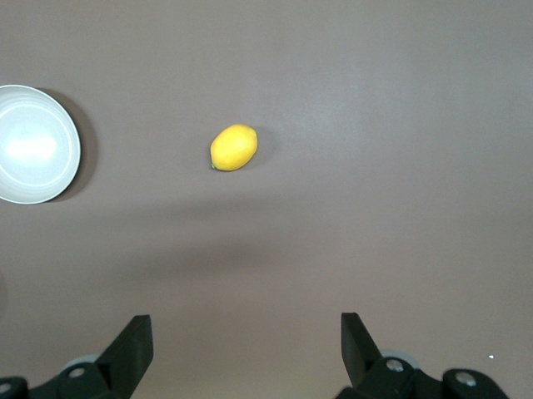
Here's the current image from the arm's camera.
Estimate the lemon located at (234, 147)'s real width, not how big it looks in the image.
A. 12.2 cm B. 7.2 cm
B
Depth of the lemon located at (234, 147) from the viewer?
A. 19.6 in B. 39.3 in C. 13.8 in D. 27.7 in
A
